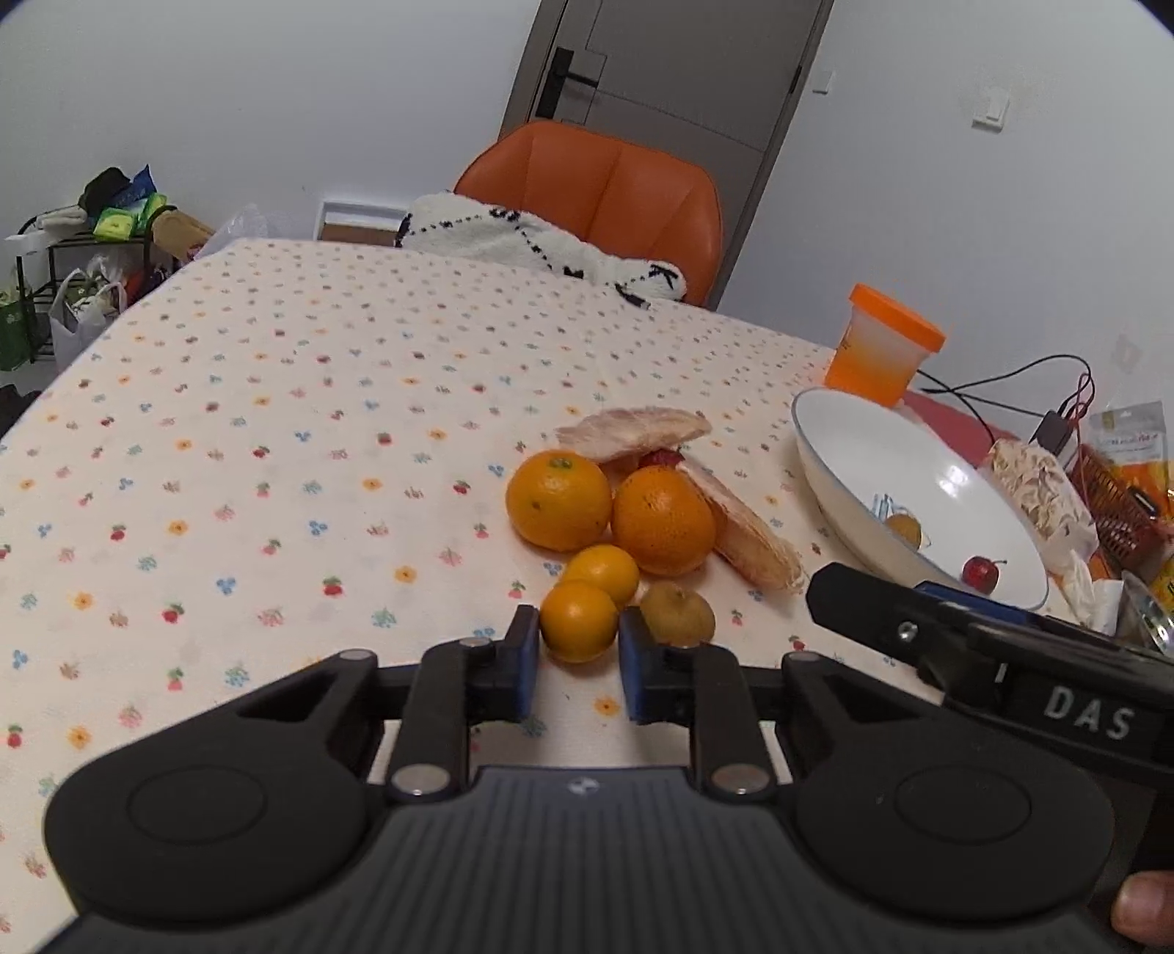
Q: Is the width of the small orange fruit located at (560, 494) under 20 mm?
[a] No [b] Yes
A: a
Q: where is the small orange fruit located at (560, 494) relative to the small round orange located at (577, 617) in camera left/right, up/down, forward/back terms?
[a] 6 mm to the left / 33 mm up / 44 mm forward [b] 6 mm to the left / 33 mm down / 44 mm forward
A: a
